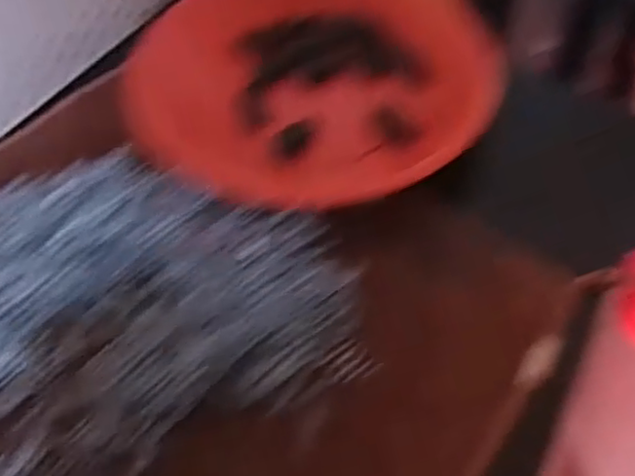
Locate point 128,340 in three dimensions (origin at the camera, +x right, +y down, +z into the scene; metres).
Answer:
(-0.082, 0.044, 0.299)

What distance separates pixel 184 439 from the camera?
276mm

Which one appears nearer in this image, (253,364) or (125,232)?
(253,364)

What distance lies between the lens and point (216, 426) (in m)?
0.280

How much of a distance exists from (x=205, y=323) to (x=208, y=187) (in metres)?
0.073

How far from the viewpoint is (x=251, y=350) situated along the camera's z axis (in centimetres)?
29.6

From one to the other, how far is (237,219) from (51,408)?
113 millimetres

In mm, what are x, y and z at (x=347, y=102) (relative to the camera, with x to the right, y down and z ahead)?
(17, -77, 385)

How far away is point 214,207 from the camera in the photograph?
0.330 meters

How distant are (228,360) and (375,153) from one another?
0.135m

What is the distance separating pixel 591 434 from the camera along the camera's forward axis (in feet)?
3.314

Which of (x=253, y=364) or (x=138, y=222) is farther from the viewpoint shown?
(x=138, y=222)

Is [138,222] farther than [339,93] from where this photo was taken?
No

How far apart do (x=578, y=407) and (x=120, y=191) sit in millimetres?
888

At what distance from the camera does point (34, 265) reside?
318 millimetres

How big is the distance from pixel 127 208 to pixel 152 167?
0.024 metres

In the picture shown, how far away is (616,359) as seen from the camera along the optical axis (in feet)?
3.371

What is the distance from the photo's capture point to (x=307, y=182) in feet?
1.121

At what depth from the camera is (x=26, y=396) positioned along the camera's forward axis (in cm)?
29.1

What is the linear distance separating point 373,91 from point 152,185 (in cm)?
13.8

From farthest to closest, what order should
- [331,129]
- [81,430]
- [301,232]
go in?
1. [331,129]
2. [301,232]
3. [81,430]

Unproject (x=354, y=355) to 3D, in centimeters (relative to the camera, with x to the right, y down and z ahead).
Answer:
(1.6, 5.0, 29.4)

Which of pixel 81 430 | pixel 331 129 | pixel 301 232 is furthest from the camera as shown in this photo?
pixel 331 129
